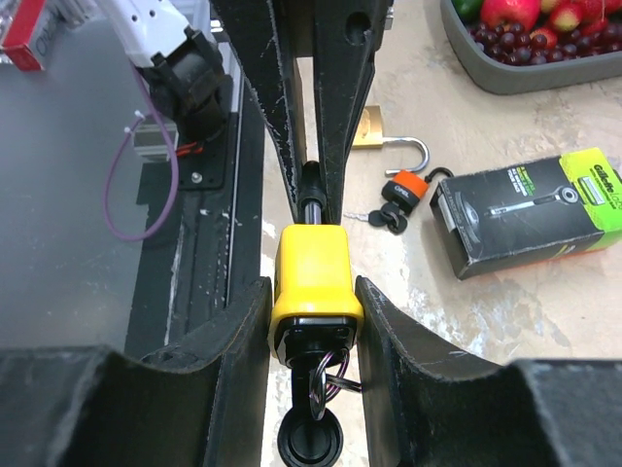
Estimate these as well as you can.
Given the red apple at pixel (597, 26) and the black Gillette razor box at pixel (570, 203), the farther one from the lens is the red apple.
